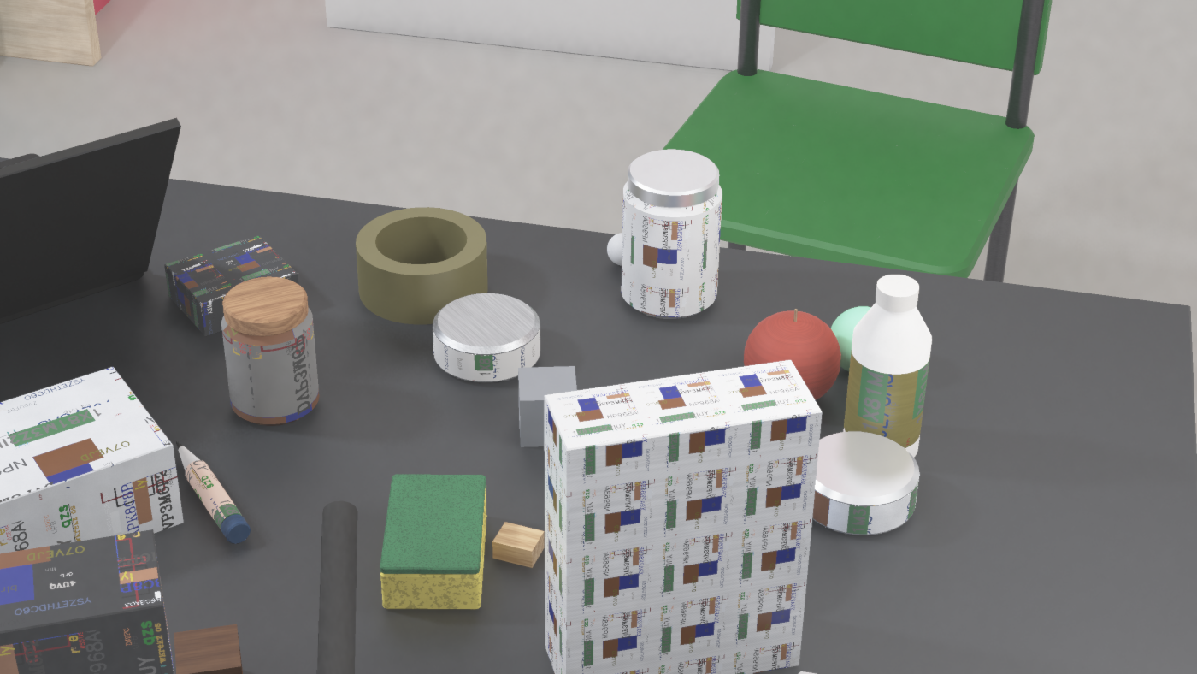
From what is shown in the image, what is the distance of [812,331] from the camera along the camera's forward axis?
1505 mm

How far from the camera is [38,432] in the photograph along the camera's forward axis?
1382mm

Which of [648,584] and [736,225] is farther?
[736,225]

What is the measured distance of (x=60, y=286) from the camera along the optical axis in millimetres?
1620

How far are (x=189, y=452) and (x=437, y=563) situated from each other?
24.6cm

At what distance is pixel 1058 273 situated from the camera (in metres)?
3.204

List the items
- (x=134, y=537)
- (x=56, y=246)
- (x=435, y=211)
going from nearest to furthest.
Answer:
(x=134, y=537) → (x=56, y=246) → (x=435, y=211)

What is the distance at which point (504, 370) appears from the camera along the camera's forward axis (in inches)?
61.02

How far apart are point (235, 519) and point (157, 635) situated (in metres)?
0.329

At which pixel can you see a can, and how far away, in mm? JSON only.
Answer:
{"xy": [486, 338], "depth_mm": 1548}

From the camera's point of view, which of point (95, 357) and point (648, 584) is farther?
point (95, 357)

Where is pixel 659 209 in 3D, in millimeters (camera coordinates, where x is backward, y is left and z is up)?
(-1577, -49, 101)

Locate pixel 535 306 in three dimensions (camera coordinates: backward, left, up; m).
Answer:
(-1.651, 0.052, 0.025)

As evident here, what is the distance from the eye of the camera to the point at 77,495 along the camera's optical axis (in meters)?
1.349

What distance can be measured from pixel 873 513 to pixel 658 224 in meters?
0.320

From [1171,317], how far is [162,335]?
32.73 inches

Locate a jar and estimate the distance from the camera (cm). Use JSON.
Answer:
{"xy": [671, 233], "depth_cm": 158.4}

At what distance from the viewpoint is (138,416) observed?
55.09 inches

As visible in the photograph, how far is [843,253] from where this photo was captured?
238.2cm
